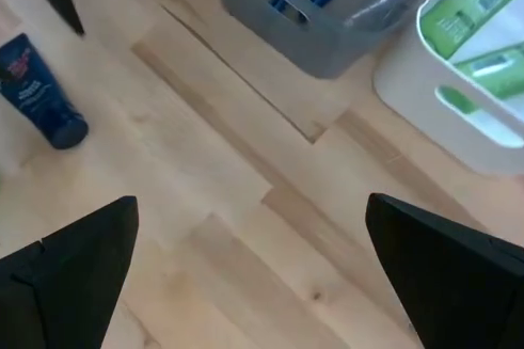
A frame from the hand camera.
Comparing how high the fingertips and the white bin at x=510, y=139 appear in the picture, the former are lower.
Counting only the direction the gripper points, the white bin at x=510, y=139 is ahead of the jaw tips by 10.6 cm.
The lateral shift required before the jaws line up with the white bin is 16.3 cm right.
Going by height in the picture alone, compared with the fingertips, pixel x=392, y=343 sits lower.
